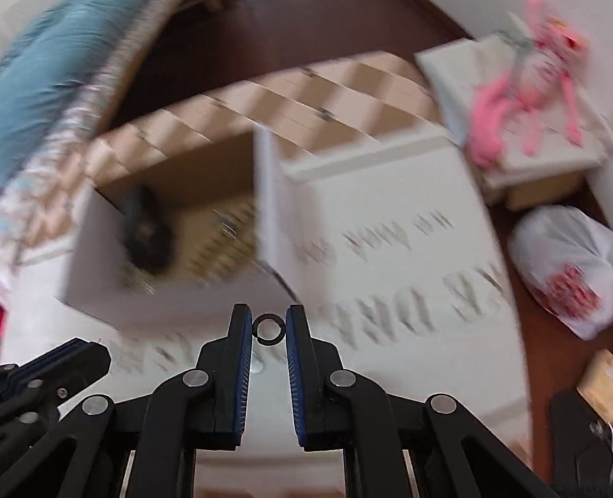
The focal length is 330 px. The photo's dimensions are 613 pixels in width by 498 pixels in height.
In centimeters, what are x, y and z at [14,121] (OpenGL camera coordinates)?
(-53.2, 23.2, -39.1)

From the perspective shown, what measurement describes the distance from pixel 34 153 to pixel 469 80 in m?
0.959

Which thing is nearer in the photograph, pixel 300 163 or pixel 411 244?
pixel 411 244

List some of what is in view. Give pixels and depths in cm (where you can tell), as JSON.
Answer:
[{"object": "pink plush toy", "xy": [526, 103], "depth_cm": 56.4}, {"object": "plastic bag", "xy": [574, 268]}, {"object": "small dark ring", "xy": [268, 329]}]

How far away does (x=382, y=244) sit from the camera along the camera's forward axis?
9.66 inches

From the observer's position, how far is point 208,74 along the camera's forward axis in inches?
50.44

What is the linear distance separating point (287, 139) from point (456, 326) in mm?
234

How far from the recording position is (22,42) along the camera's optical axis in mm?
1063

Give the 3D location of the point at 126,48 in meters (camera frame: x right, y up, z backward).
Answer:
(-0.497, 0.572, -0.701)

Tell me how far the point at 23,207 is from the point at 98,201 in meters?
0.322

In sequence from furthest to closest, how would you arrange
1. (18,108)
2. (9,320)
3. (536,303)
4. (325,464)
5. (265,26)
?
(265,26)
(536,303)
(18,108)
(9,320)
(325,464)

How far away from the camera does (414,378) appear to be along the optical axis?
197 millimetres

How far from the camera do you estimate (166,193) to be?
283mm

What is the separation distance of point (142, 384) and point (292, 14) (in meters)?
1.798

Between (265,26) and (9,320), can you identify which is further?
(265,26)

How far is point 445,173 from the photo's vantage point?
260 millimetres

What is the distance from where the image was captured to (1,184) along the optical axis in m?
0.397

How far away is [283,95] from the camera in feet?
1.169
